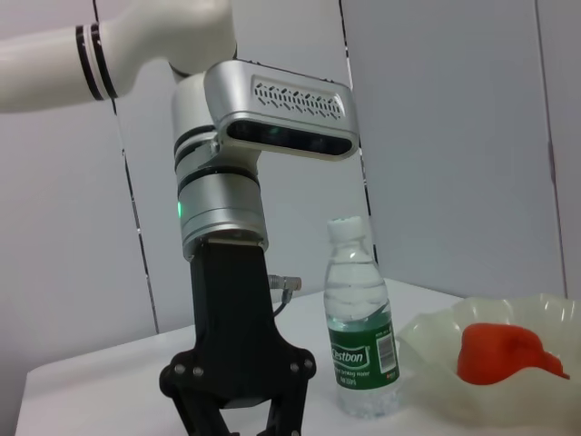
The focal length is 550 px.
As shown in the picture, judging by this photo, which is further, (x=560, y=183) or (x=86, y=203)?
(x=86, y=203)

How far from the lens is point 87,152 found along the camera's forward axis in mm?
842

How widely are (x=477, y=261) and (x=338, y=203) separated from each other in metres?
0.293

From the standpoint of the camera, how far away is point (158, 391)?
63.6cm

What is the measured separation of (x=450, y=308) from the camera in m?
0.594

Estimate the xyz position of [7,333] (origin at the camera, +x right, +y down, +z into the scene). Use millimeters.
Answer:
(-423, 167, 813)

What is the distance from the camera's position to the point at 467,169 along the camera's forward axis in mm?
761

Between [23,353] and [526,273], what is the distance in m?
0.717

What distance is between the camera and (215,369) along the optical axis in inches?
12.21

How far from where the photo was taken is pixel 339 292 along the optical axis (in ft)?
1.597

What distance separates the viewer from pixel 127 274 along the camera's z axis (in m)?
0.874

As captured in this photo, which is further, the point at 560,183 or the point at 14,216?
the point at 14,216

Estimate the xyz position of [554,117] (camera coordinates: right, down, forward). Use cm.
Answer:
(28.7, -11.4, 61.9)

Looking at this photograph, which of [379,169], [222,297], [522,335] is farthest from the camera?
[379,169]

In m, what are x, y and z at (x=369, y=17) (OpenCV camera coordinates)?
(0.117, -0.327, 0.897)

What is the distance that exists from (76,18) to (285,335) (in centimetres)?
55.8

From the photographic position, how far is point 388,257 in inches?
38.94

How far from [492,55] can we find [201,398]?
0.563 meters

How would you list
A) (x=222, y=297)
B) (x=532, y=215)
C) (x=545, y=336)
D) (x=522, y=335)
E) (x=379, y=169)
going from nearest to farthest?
(x=222, y=297) → (x=522, y=335) → (x=545, y=336) → (x=532, y=215) → (x=379, y=169)

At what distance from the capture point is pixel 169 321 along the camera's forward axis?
90.1cm

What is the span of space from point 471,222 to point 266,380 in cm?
53.3

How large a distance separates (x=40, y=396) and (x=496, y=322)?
0.544 m
